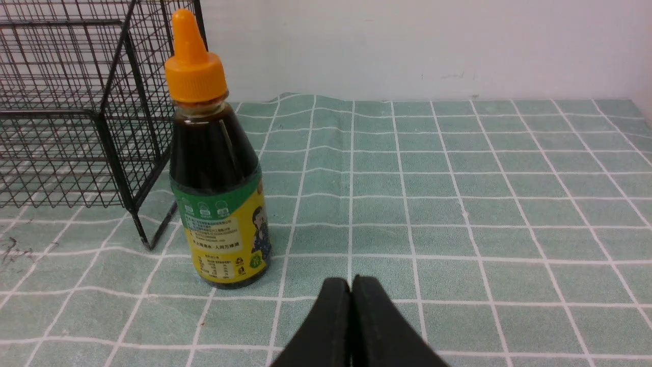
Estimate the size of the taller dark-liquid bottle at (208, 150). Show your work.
Real size: about 16.8 cm
Edge pixels: (173, 27), (246, 283)
Size in the image = sqrt((246 - 173)^2 + (283 - 27)^2) = 266 px
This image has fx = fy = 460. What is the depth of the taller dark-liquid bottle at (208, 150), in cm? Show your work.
Depth = focal length * real size / size in the image = 460 * 16.8 / 266 = 29.1 cm
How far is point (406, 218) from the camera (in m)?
0.39
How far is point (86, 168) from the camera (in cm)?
46.0
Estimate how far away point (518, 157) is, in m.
0.47
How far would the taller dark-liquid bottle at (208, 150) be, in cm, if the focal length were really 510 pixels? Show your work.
Depth = focal length * real size / size in the image = 510 * 16.8 / 266 = 32.2 cm
